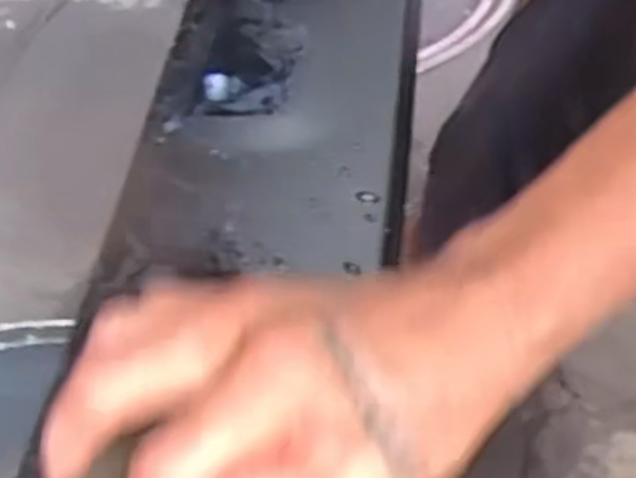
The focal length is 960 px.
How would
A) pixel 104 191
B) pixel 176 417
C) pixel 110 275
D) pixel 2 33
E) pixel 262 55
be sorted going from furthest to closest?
pixel 2 33, pixel 104 191, pixel 262 55, pixel 110 275, pixel 176 417

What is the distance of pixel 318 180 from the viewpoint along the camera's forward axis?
1.478 feet

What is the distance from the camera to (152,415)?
0.960 feet

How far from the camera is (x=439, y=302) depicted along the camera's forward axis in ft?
1.002

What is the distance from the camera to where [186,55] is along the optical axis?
0.502m

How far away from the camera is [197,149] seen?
0.457 metres

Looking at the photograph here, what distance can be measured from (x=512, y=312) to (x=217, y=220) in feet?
0.546

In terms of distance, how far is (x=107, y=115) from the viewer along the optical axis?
3.528 feet

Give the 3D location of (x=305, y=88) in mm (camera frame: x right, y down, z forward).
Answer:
(-6, -77, 488)

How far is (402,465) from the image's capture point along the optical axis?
0.291 meters

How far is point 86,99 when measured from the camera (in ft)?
3.608

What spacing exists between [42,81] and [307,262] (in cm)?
78.1

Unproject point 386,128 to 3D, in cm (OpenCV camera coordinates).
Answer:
(3.4, -5.6, 47.9)

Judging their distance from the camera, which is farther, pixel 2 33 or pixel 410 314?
pixel 2 33

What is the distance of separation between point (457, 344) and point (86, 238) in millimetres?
708

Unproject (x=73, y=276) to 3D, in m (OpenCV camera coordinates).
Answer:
(-0.233, 0.036, 0.919)

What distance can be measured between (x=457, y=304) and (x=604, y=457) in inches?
19.20

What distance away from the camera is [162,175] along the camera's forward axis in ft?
1.480

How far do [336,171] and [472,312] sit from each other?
16.5 centimetres

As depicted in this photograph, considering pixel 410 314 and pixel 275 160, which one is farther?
pixel 275 160

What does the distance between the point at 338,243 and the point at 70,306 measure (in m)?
0.542

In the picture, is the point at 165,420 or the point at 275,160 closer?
the point at 165,420

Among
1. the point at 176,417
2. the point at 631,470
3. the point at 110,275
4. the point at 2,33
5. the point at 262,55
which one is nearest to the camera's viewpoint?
the point at 176,417
